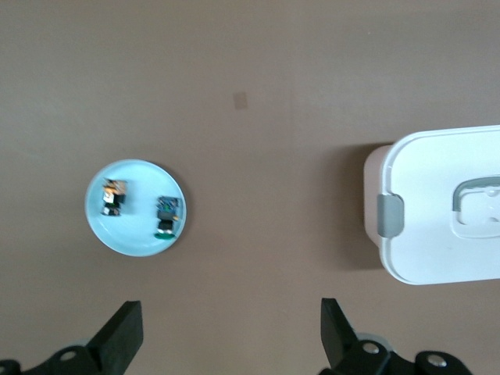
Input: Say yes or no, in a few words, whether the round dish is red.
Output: No, it's light blue
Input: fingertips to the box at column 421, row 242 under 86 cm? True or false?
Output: True.
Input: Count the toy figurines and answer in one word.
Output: Two
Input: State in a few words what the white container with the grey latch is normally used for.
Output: Storing and carrying things
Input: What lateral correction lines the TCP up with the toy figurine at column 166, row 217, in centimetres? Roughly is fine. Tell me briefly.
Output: Should be 15 cm to the left.
